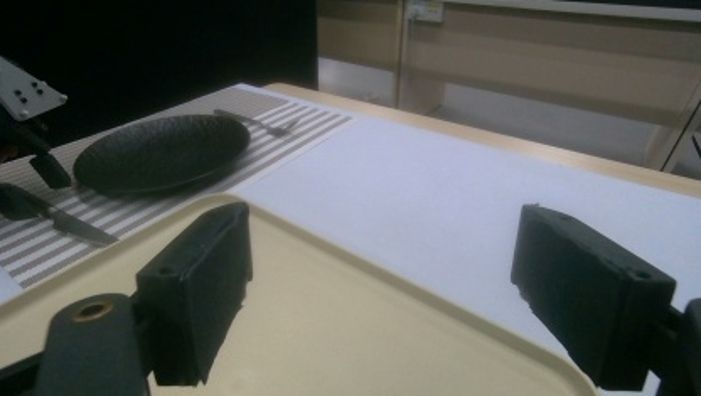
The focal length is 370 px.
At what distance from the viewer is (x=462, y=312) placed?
27.3cm

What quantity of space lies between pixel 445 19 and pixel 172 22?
1106mm

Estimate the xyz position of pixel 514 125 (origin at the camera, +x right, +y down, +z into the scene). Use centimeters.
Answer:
(67.2, -29.7, 149.8)

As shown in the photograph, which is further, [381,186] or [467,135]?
[467,135]

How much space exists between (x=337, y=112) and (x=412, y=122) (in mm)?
131

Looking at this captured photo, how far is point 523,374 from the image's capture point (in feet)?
0.793

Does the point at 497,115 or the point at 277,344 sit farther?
the point at 497,115

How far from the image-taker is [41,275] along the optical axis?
0.317 m

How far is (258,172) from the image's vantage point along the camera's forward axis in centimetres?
45.6

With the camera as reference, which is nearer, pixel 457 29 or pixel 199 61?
pixel 199 61

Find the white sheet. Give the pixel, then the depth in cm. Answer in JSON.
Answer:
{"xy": [430, 179], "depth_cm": 44.1}

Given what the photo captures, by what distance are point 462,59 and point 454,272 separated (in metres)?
1.356

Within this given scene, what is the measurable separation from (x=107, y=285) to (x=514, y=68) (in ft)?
4.858

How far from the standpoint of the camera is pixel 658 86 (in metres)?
1.209

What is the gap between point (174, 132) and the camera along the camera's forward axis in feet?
1.702

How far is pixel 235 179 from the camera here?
0.444 meters

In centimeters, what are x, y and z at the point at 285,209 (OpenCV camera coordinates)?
(-7.0, 1.3, 39.4)

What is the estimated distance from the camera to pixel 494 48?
54.81 inches
